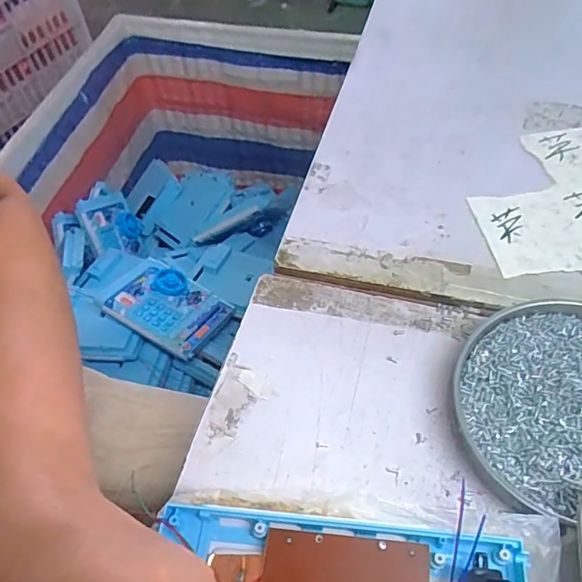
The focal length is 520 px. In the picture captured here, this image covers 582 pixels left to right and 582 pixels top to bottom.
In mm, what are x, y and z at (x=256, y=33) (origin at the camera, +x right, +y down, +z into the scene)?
(-64, -497, 1088)

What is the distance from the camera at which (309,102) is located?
3.788ft

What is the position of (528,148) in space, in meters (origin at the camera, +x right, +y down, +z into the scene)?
(0.197, -0.116, 0.438)

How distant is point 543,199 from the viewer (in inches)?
15.47

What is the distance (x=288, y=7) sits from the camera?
6.259 ft

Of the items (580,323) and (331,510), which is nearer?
(331,510)

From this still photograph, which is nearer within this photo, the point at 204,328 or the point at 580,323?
the point at 580,323

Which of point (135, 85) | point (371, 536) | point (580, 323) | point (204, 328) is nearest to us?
point (371, 536)

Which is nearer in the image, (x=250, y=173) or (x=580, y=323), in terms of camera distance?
(x=580, y=323)

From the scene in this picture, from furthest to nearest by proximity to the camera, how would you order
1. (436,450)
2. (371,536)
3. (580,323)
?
(580,323) > (436,450) > (371,536)

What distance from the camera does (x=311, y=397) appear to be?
313 millimetres

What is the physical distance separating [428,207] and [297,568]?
10.70 inches

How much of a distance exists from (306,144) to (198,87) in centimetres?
26.3

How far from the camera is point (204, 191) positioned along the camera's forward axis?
111.7cm

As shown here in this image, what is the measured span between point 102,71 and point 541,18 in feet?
2.699

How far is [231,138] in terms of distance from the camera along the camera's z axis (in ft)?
4.264

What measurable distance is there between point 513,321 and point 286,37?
921 mm

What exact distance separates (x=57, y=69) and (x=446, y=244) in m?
1.469

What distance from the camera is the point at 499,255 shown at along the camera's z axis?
0.362 metres

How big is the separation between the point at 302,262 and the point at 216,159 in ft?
3.436

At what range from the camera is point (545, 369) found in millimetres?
304

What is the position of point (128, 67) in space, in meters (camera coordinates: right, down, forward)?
(-0.354, -0.484, 1.232)

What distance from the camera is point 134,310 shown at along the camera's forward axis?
0.755 meters
